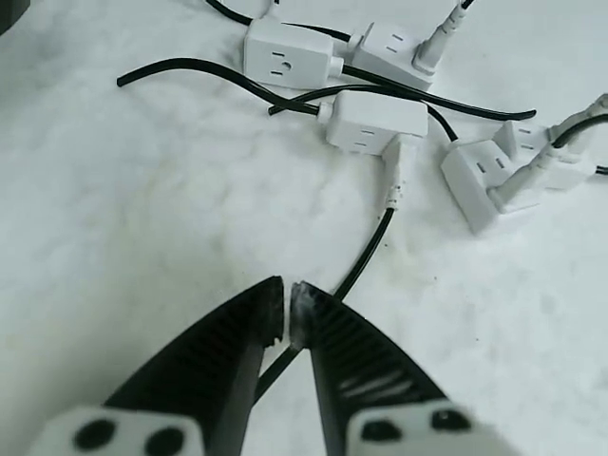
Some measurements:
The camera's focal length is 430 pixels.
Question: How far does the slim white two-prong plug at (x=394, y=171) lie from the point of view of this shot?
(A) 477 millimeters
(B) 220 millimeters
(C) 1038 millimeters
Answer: B

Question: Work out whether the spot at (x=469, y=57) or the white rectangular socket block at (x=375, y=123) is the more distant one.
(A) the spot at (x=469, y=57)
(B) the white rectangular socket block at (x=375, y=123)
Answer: A

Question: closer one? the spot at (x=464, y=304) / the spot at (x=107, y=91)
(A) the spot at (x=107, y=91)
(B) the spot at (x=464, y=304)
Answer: B

